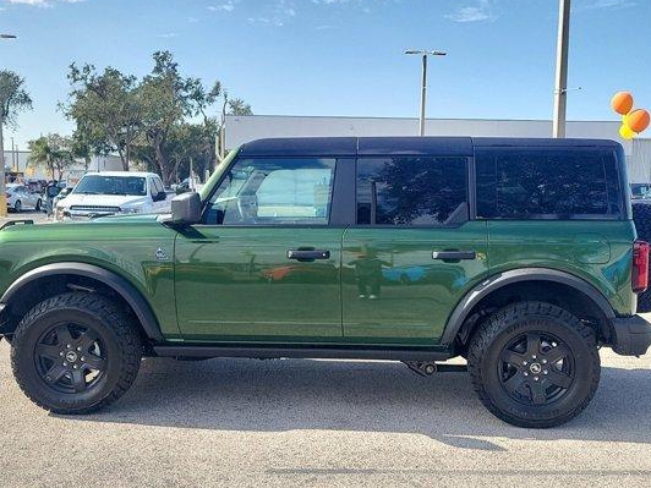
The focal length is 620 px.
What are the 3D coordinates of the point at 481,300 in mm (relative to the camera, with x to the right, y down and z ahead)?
(1030, 372, 4088)

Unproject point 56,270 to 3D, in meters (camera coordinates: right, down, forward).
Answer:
(-1.82, 0.18, 4.24)

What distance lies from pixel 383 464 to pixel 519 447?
35.6 inches

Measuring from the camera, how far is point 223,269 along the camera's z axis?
4.18 meters

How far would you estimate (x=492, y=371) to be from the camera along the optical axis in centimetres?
409

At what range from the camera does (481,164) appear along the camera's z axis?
4.18 meters

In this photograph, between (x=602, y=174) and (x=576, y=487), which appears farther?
(x=602, y=174)

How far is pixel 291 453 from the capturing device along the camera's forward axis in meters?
3.73

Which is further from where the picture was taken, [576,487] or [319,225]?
[319,225]

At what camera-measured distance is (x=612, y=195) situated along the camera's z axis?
4.11 meters

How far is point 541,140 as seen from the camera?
4177mm

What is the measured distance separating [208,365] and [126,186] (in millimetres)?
9961

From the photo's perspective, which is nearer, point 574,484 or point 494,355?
point 574,484

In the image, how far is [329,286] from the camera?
13.5 ft

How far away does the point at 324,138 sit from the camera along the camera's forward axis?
14.2ft

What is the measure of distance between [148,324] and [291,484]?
157cm

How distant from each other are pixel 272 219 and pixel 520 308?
177cm

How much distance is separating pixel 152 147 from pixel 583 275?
53708 mm

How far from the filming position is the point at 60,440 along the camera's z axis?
3.87 meters

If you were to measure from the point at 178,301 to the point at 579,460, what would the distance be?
2732 mm

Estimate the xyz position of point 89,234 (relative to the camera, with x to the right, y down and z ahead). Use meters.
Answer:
(-1.62, -0.07, 4.31)
